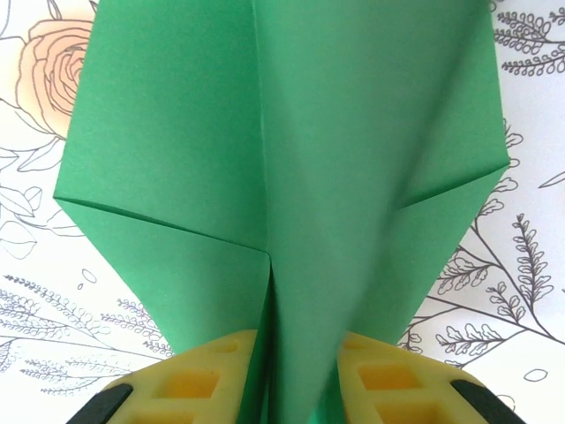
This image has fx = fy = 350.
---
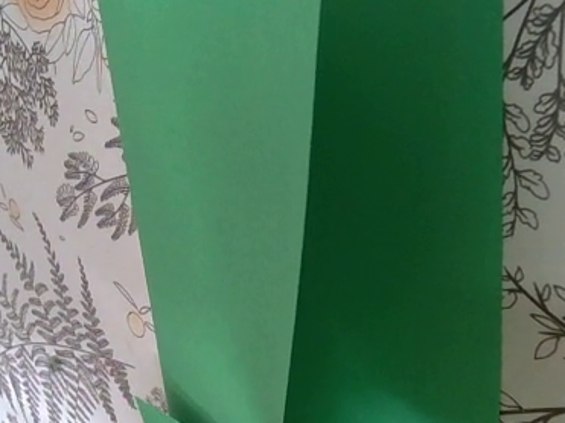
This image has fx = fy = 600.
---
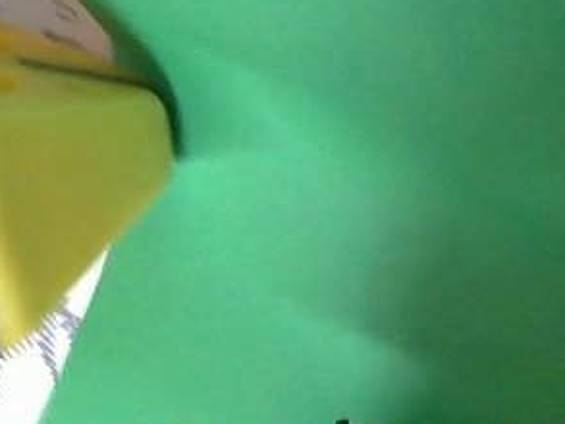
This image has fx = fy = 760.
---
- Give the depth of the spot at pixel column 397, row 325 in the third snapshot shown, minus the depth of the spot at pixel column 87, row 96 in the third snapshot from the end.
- 2.7 cm
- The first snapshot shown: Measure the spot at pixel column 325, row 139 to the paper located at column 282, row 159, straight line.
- about 1.0 cm
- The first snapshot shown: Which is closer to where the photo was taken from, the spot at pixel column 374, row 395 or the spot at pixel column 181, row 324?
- the spot at pixel column 374, row 395
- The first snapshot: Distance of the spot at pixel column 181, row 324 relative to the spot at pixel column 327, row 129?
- about 6.0 cm
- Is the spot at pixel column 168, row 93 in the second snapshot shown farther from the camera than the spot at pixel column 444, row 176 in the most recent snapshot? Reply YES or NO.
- YES
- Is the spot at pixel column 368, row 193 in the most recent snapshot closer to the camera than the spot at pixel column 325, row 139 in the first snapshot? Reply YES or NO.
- NO
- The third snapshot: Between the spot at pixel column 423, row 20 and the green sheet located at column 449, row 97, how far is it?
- about 0.9 cm
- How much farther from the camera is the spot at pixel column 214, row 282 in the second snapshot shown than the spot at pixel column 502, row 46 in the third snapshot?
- 5.0 cm
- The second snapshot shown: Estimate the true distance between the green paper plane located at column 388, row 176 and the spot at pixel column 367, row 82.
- about 1.5 cm
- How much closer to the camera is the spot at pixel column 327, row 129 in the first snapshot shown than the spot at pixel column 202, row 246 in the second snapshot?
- 5.1 cm
